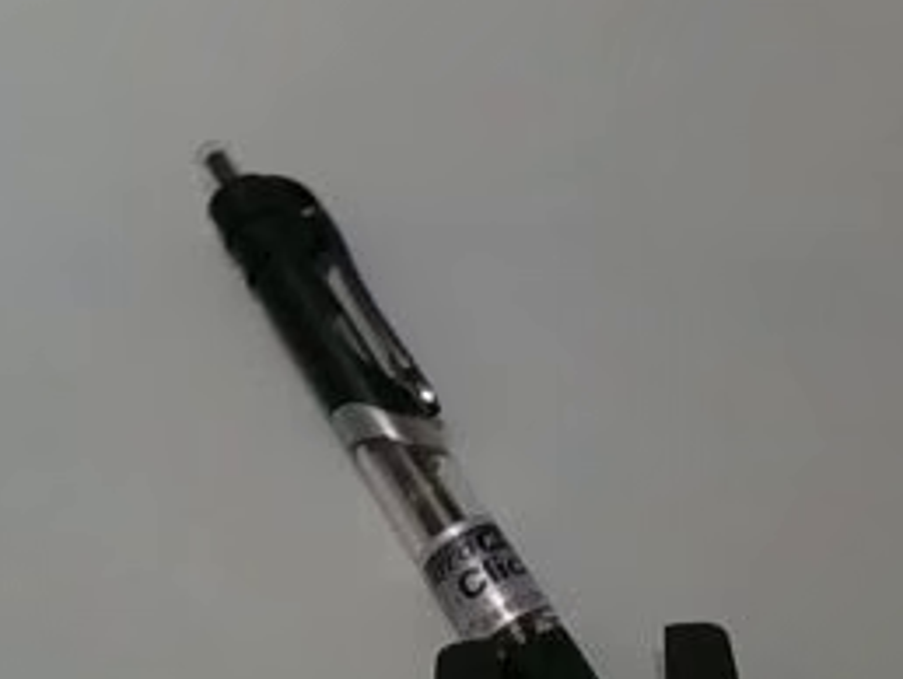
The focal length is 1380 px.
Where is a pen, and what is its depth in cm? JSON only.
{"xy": [295, 260], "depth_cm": 20.0}
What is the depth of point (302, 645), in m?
0.182
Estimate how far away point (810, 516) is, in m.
0.191
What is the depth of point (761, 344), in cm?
20.5
